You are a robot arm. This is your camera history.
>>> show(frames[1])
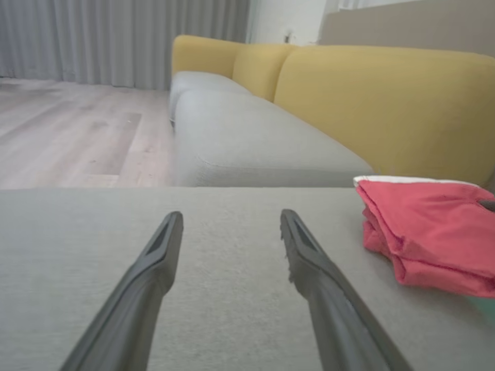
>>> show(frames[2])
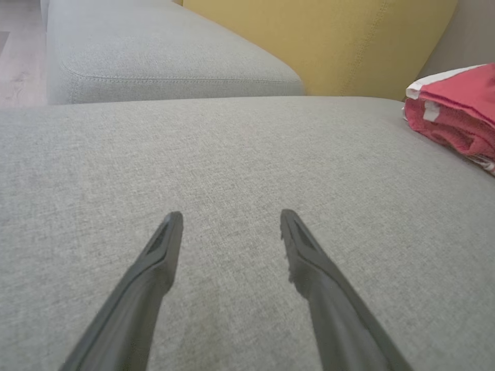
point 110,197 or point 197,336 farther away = point 110,197
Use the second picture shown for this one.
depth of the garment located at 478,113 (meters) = 0.29
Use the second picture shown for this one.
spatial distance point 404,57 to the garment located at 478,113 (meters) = 0.45
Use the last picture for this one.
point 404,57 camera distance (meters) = 0.65
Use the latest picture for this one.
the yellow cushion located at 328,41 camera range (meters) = 0.64
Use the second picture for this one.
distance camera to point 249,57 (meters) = 0.60
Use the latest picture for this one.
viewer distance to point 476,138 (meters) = 0.31
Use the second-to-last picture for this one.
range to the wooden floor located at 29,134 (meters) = 1.40
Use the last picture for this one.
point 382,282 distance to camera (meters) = 0.14
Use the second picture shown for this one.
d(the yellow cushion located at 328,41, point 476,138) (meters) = 0.45
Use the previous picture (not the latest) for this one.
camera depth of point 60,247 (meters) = 0.24
